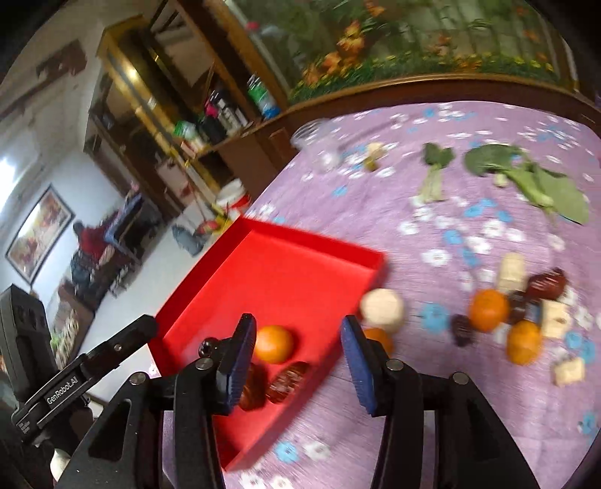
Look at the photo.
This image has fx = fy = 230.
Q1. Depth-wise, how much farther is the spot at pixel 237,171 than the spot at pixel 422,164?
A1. 135cm

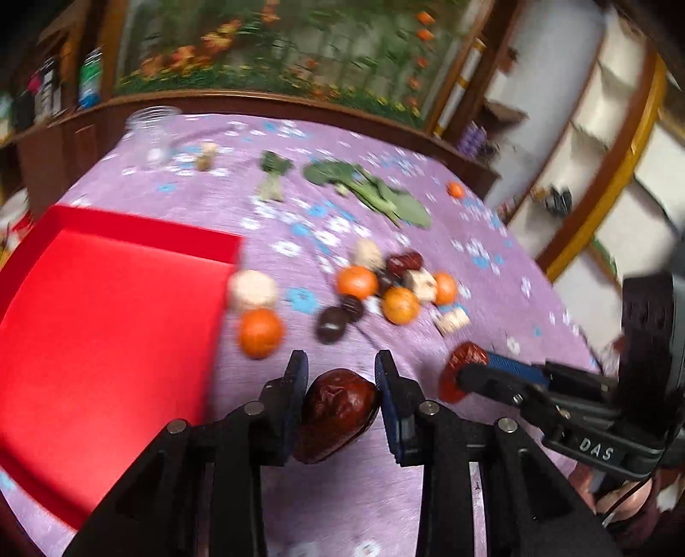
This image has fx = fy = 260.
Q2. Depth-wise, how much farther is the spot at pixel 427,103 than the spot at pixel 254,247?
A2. 96cm

